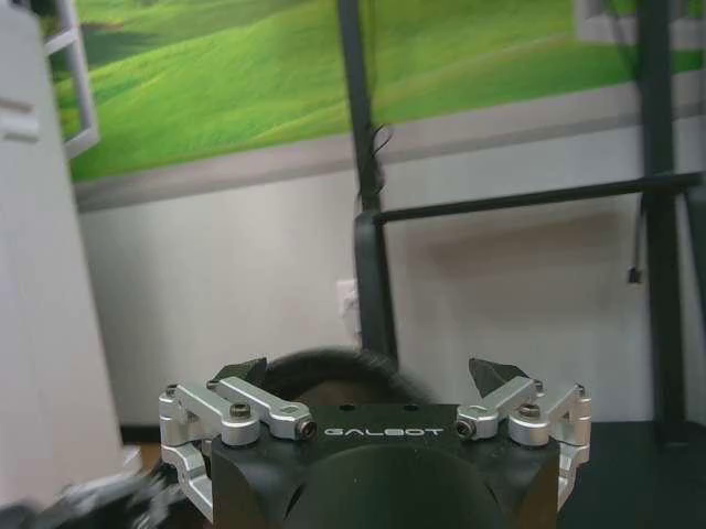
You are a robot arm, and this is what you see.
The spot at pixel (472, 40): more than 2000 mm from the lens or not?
No.
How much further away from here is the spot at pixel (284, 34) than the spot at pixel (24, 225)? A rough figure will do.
197 mm.
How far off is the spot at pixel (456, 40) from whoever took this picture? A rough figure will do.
905 mm.
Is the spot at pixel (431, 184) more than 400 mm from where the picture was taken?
Yes.
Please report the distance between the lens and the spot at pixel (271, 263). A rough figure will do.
1087 mm.
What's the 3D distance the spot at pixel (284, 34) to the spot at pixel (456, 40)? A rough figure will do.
391 mm.
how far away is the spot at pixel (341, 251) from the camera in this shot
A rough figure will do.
1037 mm.
